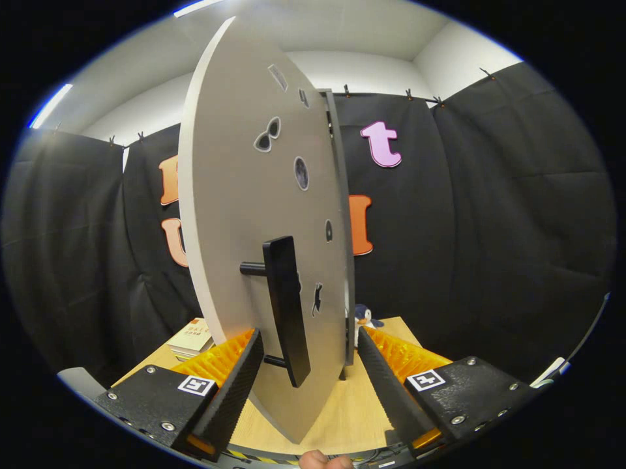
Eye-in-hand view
Tell me how far into the scene the surface at [201, 299] sits, measured from the camera. Give it in centimeters. Roughly is fine. Number only.
Answer:
11
Give me the range from the camera to the surface at [371, 208]. Give it in centimeters. Roughly is fine. Number only.
Answer:
93
depth of the surface at [357, 169]
Give it in centimeters. Roughly is fine. Number only.
Answer:
92
